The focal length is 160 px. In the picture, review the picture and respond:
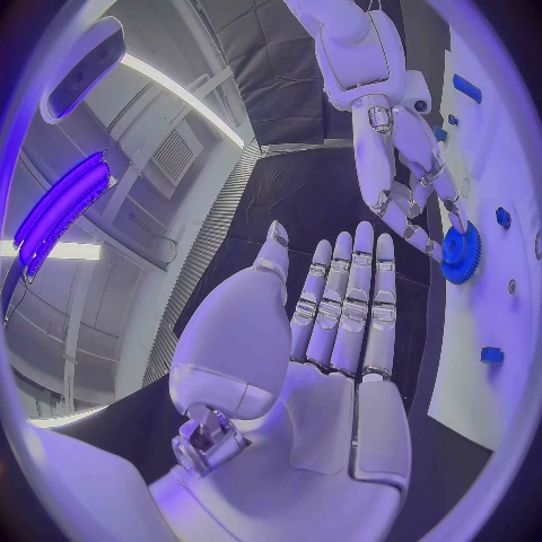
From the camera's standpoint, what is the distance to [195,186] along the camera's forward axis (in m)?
1.992

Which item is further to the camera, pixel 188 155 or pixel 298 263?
pixel 188 155

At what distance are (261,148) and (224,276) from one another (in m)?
1.190

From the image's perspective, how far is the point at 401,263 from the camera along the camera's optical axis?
1.990ft

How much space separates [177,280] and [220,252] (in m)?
0.761

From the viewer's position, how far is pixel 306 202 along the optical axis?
976 mm

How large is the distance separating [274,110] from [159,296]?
6.700 feet

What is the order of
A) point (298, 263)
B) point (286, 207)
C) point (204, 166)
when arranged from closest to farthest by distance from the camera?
1. point (298, 263)
2. point (286, 207)
3. point (204, 166)

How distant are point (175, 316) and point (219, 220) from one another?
92.2cm

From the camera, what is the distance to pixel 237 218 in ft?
4.233

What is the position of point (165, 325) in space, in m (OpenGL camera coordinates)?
(-1.172, -0.465, -1.385)

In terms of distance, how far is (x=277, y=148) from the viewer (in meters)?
1.342

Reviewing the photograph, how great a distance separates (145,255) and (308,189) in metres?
2.158

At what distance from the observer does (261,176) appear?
1319mm

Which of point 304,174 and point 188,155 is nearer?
point 304,174

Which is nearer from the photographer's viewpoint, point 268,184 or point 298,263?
point 298,263

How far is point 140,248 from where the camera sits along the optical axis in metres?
1.665

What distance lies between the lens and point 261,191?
4.078ft

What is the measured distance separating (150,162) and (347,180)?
2312 millimetres

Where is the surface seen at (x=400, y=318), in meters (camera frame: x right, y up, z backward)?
(0.573, -0.170, -0.546)

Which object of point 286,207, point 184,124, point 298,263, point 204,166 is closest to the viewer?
point 298,263

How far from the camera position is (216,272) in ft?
3.882

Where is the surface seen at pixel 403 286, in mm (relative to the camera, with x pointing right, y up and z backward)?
(618, -54, -577)
